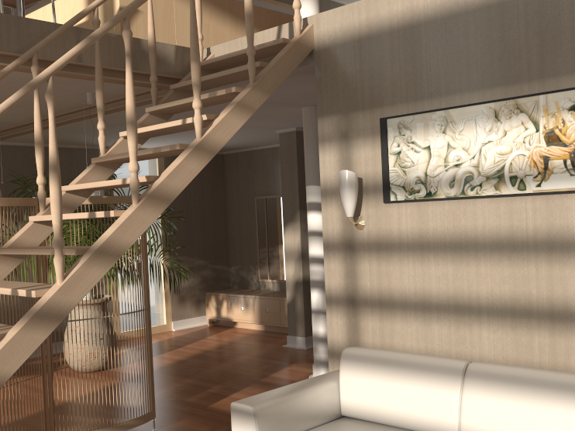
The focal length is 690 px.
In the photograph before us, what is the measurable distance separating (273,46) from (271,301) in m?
4.72

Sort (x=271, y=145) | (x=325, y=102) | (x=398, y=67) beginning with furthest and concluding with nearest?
(x=271, y=145) > (x=325, y=102) > (x=398, y=67)

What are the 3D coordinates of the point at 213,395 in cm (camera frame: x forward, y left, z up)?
(564, 61, -149)

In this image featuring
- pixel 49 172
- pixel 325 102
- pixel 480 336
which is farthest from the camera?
pixel 325 102

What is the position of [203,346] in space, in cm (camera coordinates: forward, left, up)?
(782, 96, -150)

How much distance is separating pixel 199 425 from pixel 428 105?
8.94 ft

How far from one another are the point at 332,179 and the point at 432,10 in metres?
1.13

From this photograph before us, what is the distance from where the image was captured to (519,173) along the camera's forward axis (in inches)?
135

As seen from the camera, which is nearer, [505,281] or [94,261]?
[94,261]

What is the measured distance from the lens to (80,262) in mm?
3087

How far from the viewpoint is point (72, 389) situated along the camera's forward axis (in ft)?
19.9

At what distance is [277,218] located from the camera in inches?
360

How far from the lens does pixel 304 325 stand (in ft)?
24.5

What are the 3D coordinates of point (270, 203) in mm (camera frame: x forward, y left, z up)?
(9230, 225, 160)

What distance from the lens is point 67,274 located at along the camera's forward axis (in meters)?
3.05

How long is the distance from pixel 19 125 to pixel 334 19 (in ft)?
12.8

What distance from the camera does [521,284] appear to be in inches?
136

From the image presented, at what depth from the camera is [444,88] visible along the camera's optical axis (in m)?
3.71

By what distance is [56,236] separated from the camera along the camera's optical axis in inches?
118

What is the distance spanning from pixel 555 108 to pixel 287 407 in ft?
6.31

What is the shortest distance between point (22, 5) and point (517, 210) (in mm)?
3019

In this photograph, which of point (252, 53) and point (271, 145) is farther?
point (271, 145)

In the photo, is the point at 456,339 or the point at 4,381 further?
the point at 456,339
